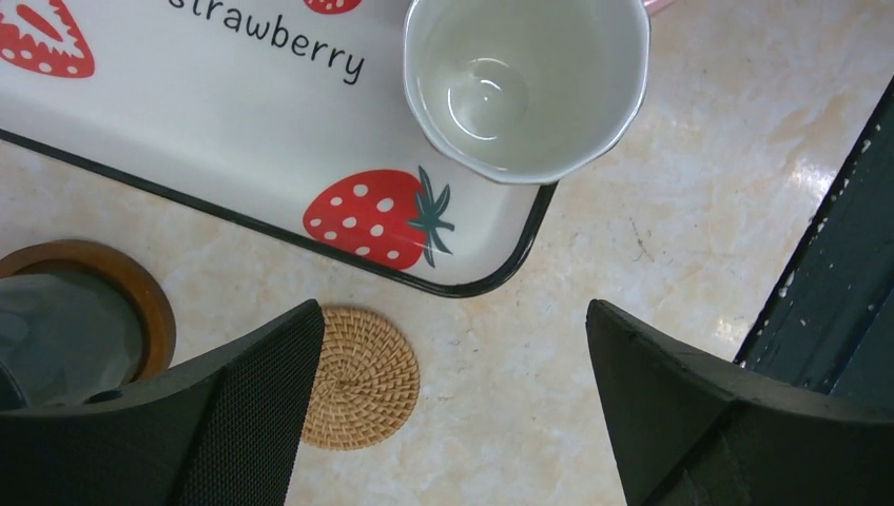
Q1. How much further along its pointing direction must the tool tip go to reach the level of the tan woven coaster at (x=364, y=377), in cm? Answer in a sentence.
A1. For the fingertips to be even with the tan woven coaster at (x=364, y=377), the arm must advance 4.4 cm.

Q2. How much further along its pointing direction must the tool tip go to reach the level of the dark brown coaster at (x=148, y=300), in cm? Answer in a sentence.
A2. For the fingertips to be even with the dark brown coaster at (x=148, y=300), the arm must advance 6.9 cm.

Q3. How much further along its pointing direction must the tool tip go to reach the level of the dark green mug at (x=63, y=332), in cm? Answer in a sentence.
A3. For the fingertips to be even with the dark green mug at (x=63, y=332), the arm must advance 2.8 cm.

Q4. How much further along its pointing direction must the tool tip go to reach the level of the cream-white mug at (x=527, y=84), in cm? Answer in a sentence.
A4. For the fingertips to be even with the cream-white mug at (x=527, y=84), the arm must advance 15.4 cm.

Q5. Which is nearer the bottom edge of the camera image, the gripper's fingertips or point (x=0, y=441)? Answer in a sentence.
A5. Point (x=0, y=441) is nearer the bottom of the camera image than the gripper's fingertips.

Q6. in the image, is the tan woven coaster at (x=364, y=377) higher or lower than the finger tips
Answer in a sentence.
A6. In the image, the tan woven coaster at (x=364, y=377) appears lower than the finger tips.

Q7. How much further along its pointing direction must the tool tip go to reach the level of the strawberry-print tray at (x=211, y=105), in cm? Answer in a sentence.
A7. For the fingertips to be even with the strawberry-print tray at (x=211, y=105), the arm must advance 14.5 cm.

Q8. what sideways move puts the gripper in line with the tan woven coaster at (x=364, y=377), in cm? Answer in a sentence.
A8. To line the gripper up with the tan woven coaster at (x=364, y=377), it needs to move 5.7 cm left.

